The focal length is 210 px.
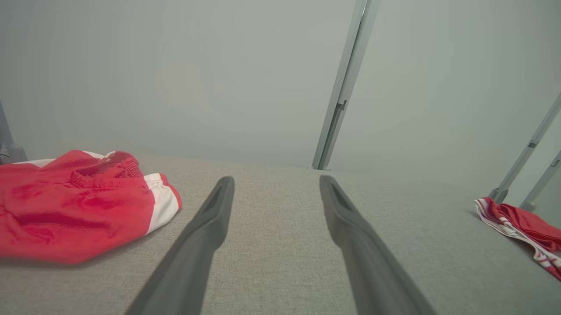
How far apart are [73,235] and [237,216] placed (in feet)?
0.561

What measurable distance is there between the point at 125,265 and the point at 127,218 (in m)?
0.048

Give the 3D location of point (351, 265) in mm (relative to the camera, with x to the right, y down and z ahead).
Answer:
(23, 33, 71)

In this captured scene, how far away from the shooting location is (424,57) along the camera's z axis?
70.6cm

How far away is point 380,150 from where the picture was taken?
84.9 cm

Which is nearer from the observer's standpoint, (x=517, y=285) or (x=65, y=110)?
(x=517, y=285)

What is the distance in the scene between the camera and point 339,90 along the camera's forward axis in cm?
71.7

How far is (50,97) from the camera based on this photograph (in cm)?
57.1

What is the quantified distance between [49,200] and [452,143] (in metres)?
1.163

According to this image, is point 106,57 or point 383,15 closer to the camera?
point 106,57

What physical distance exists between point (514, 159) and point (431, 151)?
47.7 cm

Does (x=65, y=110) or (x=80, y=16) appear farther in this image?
(x=65, y=110)

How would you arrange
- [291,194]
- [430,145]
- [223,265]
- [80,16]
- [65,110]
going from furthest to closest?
[430,145] → [65,110] → [80,16] → [291,194] → [223,265]

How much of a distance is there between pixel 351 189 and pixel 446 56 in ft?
2.157

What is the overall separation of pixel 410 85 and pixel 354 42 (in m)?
0.256

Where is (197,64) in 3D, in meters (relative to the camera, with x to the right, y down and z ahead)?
(-0.240, -0.293, 0.609)

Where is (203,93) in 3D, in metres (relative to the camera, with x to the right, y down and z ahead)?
(-0.236, -0.220, 0.646)

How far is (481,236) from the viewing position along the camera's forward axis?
35.9cm

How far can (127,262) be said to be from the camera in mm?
207

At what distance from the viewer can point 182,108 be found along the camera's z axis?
655 millimetres

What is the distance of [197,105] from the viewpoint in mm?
657

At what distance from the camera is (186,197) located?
315 mm

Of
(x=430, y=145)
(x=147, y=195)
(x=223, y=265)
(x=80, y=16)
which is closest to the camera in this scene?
(x=223, y=265)
